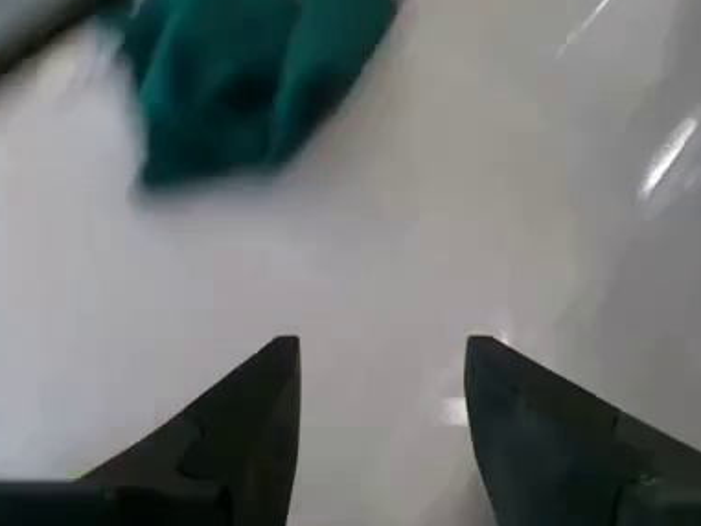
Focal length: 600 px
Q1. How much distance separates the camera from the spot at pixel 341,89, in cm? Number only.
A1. 38.9

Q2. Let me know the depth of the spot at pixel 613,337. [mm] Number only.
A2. 348

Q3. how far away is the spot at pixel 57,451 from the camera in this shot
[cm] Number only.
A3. 31.1

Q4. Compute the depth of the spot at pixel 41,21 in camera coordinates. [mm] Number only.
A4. 421

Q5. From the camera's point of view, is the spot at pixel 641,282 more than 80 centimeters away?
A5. no

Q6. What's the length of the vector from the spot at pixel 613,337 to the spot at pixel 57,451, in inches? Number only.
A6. 12.4

